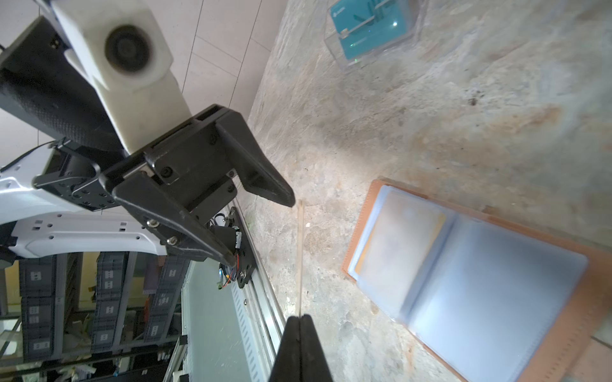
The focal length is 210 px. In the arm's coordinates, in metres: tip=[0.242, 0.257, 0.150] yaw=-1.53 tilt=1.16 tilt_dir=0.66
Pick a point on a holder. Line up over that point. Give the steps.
Holder: at (464, 281)
Where the gripper would land: (424, 313)
Error right in the picture: about 0.032 m
Error up in the picture: about 0.021 m
Picture right, in the arm's axes = (cos(yaw), sin(yaw)) = (cos(-1.53), sin(-1.53)) = (0.041, -0.999)
Picture up, in the arm's axes = (-sin(yaw), cos(yaw)) = (0.999, 0.041)
Move = error right * picture right + error up * picture up = 0.032 * (0.041, -0.999) + 0.021 * (0.999, 0.041) = (0.022, -0.031) m
New position = tip + move = (0.242, 0.257) + (0.022, -0.031) = (0.264, 0.226) m
Length of the move = sqrt(0.022^2 + (-0.031)^2) = 0.038 m
Lined up to begin with (within 0.02 m)? 0.038 >= 0.02, so no
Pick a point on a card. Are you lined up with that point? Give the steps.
Card: at (402, 245)
Where the gripper would land: (424, 313)
Error right in the picture: about -0.005 m
Error up in the picture: about 0.050 m
Picture right, in the arm's axes = (cos(yaw), sin(yaw)) = (cos(-1.53), sin(-1.53)) = (0.041, -0.999)
Picture up, in the arm's axes = (-sin(yaw), cos(yaw)) = (0.999, 0.041)
Move = error right * picture right + error up * picture up = -0.005 * (0.041, -0.999) + 0.050 * (0.999, 0.041) = (0.050, 0.007) m
New position = tip + move = (0.242, 0.257) + (0.050, 0.007) = (0.292, 0.264) m
Length of the move = sqrt(0.050^2 + 0.007^2) = 0.050 m
Lined up (within 0.02 m)? 0.050 >= 0.02, so no
